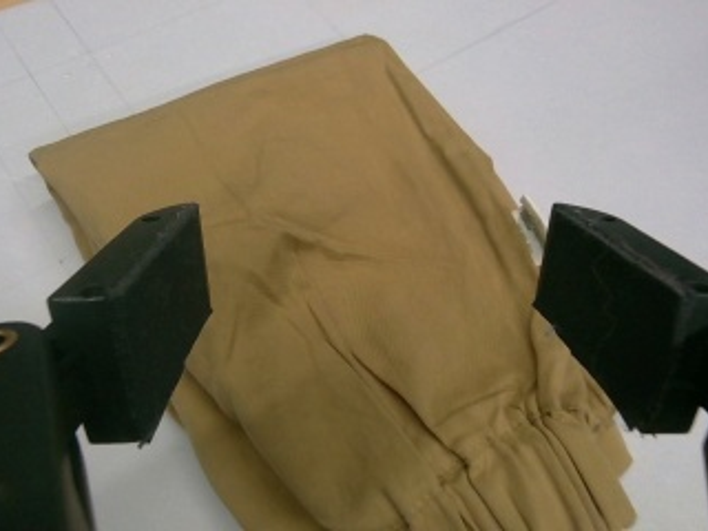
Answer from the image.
The camera sees point (224,206) at a depth of 0.173m.
The depth at point (251,448) is 0.157m.
Measured from the camera, point (47,233) is 0.197m away.
From the lens, point (102,127) is about 0.187m away.
Point (461,191) is at a depth of 0.204m.
The camera sees point (554,193) at a depth of 0.241m.
Point (45,58) lies at roughly 0.237m from the camera.
